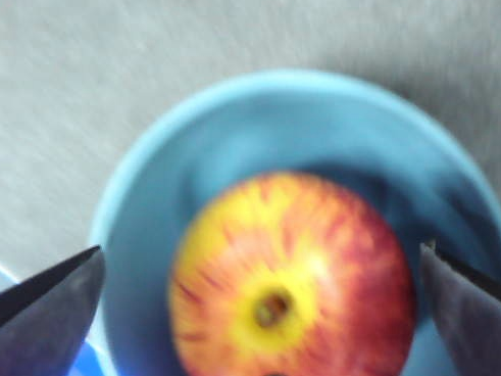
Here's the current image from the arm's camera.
Prompt: Where along the depth axis is the apple at (292, 298), counting from the camera?
1. 2.3 inches 2. 3.3 inches 3. 4.7 inches 4. 6.7 inches
Response: 3. 4.7 inches

Prompt: Where along the depth axis is the bowl at (164, 166), counting from the camera?
1. 9.8 inches 2. 5.8 inches
Response: 2. 5.8 inches

Prompt: Operator check: the bowl at (164, 166) left or right of TCP?
1. left 2. right
Response: 1. left

